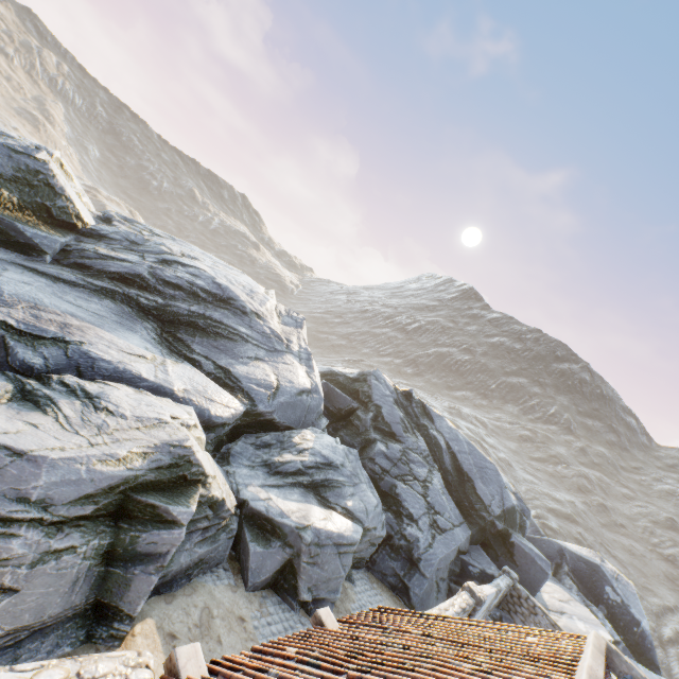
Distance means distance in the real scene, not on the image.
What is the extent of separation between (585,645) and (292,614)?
794 cm

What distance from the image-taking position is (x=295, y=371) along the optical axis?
17219 mm

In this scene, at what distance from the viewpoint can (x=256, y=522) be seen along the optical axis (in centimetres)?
1090

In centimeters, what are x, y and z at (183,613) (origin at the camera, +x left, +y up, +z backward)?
(378, -663, -821)

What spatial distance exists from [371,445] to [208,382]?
32.6 ft

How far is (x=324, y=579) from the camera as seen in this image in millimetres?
10914

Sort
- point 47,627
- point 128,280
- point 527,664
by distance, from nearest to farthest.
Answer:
point 527,664 → point 47,627 → point 128,280

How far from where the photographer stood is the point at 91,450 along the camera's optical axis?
6.60 metres

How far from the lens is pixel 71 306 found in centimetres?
1184

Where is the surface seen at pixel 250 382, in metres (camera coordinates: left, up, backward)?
(3.77, -1.83, -14.46)

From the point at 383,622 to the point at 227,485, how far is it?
618cm

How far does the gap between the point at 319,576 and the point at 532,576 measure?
13.5 m

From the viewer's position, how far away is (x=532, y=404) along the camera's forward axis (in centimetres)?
7944

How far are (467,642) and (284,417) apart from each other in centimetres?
1056

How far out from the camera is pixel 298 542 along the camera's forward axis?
1062cm

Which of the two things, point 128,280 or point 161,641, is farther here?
point 128,280

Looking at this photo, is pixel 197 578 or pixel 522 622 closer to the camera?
pixel 197 578

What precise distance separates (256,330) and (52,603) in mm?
12800

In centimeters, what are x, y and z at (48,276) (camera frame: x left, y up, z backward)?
(1090, 236, -1271)

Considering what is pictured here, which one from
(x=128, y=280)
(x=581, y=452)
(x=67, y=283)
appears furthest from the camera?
(x=581, y=452)

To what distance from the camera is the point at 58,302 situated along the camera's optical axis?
11508 millimetres

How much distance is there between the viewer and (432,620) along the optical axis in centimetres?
691

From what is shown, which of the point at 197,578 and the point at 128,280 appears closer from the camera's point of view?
the point at 197,578
